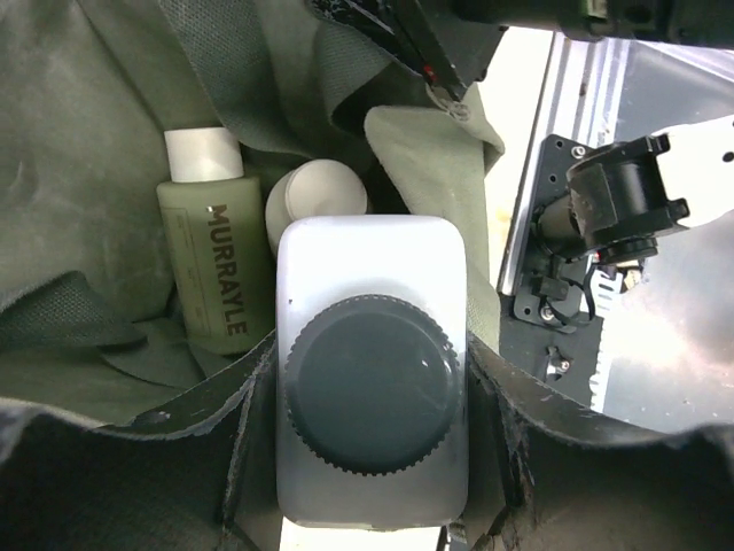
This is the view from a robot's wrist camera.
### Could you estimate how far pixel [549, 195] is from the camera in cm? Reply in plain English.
About 45.4 cm.

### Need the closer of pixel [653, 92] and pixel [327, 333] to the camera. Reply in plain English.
Pixel [327, 333] is nearer the lens.

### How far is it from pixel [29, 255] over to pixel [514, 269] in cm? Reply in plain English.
Best guess: 38.0 cm.

